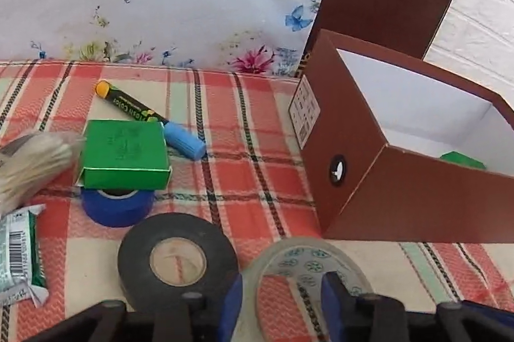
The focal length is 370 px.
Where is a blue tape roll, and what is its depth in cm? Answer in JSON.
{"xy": [109, 210], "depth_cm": 22.6}
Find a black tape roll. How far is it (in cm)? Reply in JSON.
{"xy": [147, 292], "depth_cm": 19.8}
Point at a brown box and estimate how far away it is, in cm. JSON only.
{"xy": [367, 108], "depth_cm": 24.7}
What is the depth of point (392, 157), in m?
0.23
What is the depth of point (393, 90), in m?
0.40
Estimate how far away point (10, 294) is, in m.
0.17
